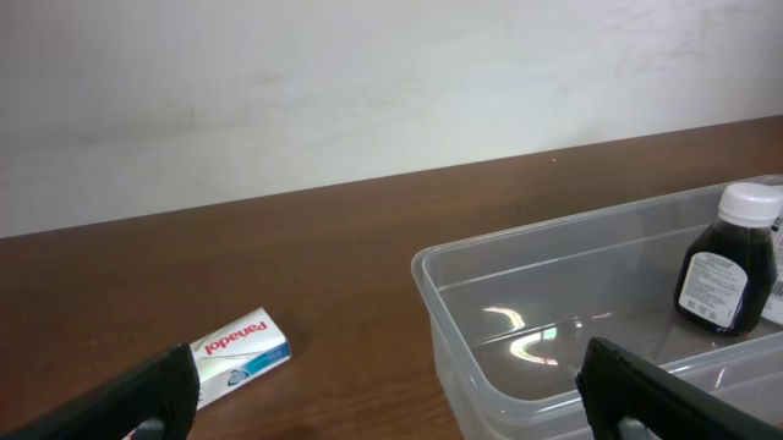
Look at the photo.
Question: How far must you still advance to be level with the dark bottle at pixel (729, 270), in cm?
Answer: Around 16.2 cm.

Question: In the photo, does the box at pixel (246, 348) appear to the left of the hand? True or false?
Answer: True.

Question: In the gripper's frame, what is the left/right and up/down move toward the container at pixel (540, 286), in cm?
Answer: 11.2 cm right, 10.5 cm down.

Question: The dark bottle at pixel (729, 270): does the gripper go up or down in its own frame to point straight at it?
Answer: Down.

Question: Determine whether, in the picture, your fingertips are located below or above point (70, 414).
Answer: Above.

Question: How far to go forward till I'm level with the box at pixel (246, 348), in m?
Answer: Around 0.155 m.

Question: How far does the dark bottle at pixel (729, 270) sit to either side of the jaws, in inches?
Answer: 9.3 in right.

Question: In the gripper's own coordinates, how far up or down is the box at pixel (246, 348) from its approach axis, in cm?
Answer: 14.6 cm down.

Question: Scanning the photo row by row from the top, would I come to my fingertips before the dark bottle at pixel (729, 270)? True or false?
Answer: False.

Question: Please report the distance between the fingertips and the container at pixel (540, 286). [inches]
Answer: Around 9.3 in.

